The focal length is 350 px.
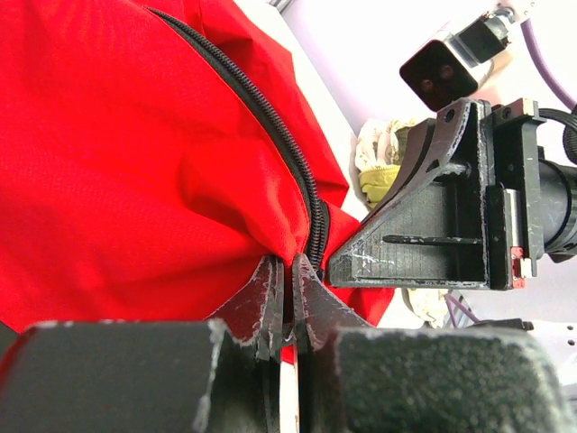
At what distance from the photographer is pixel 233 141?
0.152 m

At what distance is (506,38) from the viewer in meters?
0.199

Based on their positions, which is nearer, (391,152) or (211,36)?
(211,36)

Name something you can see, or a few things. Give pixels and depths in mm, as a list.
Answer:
- dark zipper teeth (284, 135): 151 mm

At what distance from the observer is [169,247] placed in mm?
134

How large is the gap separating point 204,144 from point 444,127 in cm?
13.1

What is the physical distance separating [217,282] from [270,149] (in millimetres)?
60

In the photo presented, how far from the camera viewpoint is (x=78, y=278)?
0.139 m

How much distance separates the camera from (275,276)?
0.116 meters

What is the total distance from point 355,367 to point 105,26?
15.6 centimetres

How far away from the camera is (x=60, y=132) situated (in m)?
0.138

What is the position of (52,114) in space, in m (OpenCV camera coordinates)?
(-0.093, -0.042, 0.137)

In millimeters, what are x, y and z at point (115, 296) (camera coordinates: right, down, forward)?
(-71, 31, 143)

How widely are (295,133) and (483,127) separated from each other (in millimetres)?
184

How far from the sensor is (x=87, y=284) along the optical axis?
0.461 feet

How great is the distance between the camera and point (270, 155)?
149 mm

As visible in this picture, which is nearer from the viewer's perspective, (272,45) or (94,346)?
(94,346)
